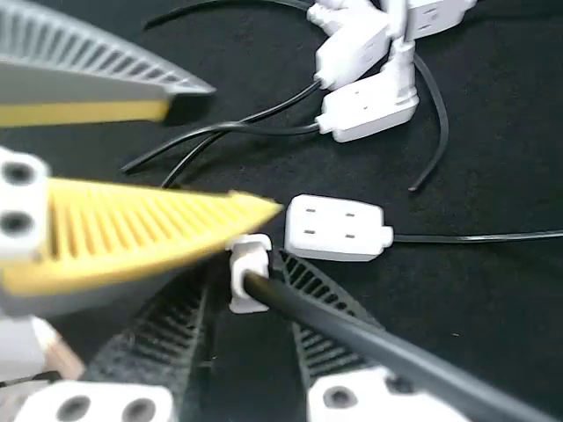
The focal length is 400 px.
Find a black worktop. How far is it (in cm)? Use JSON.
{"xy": [493, 308], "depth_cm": 20.9}
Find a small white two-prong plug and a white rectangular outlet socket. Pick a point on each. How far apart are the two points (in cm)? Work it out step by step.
Small white two-prong plug: pixel (243, 262), depth: about 11.6 cm
White rectangular outlet socket: pixel (339, 230), depth: about 20.9 cm
Offset across the image: about 4.3 cm
Depth offset = 20.9 - 11.6 = 9.3 cm
Total distance = sqrt(offset across the image^2 + depth offset^2) = sqrt(4.3^2 + 9.3^2) = 10.2 cm
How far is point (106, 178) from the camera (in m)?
0.249
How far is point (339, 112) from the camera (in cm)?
24.1
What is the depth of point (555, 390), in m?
0.193
